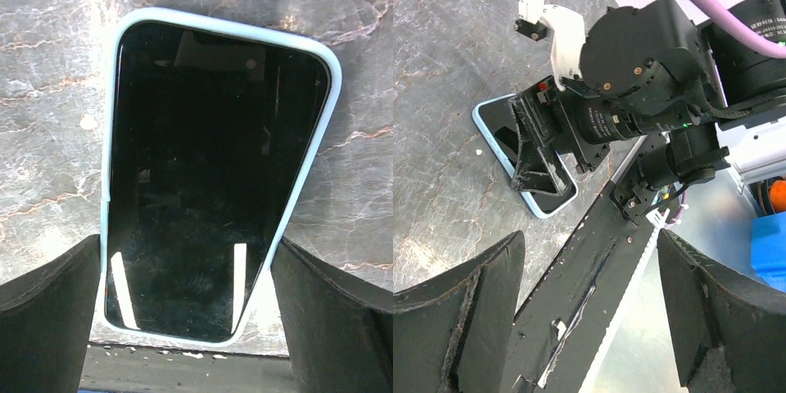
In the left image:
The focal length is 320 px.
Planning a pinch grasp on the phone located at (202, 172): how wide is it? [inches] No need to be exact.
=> 3 inches
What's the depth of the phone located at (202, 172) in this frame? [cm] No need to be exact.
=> 12 centimeters
